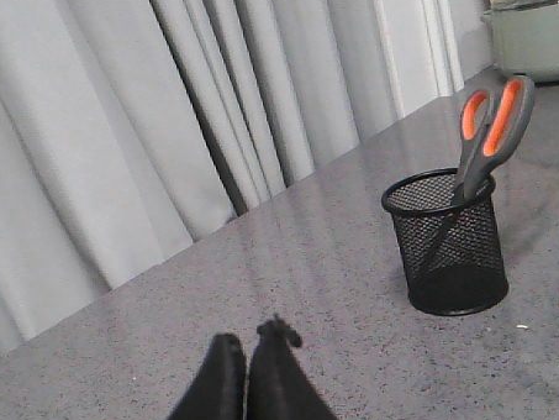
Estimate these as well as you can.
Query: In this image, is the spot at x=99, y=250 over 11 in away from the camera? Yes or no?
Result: Yes.
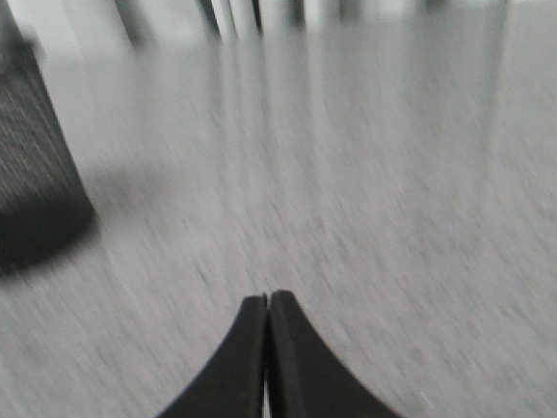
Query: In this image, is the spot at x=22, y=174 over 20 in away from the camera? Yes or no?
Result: No.
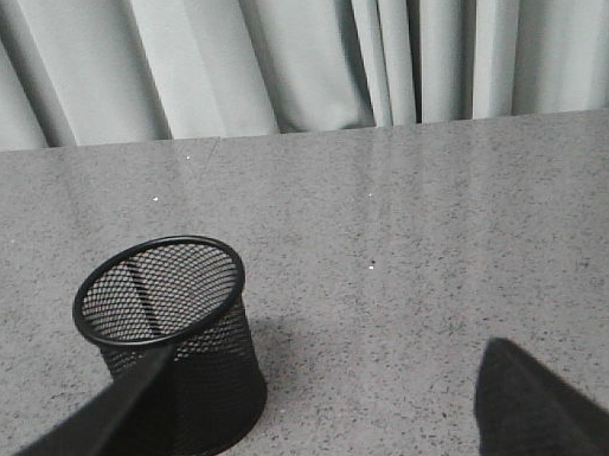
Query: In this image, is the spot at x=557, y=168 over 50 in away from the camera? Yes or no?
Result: No.
